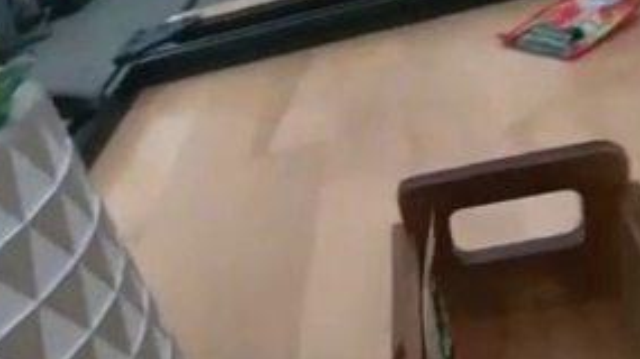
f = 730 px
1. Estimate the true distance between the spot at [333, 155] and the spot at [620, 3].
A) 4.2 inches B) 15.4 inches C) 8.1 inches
C
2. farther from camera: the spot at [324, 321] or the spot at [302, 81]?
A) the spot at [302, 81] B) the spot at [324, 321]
A
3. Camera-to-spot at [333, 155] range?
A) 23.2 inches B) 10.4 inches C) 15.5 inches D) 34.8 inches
C
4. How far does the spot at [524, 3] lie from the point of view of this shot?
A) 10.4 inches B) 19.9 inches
B
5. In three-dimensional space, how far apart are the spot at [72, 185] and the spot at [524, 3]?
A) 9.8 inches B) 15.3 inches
B
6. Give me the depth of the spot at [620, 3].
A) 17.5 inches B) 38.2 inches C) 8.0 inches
A
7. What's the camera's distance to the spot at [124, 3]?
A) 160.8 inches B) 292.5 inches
A
